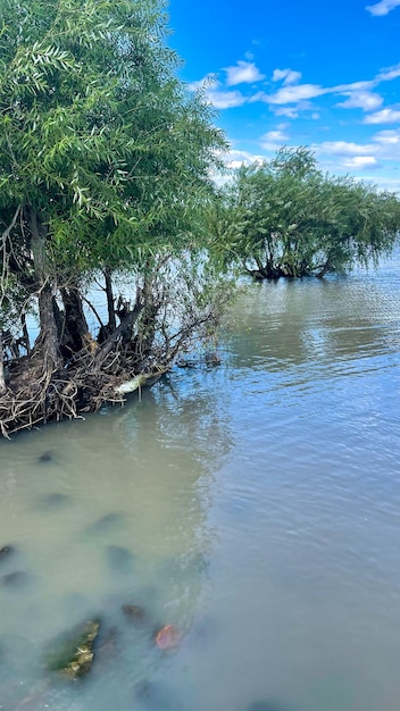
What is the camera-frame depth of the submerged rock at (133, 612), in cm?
493.8
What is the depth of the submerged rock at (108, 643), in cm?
452.7
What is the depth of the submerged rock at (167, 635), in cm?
461.7
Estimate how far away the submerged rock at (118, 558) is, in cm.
573.4
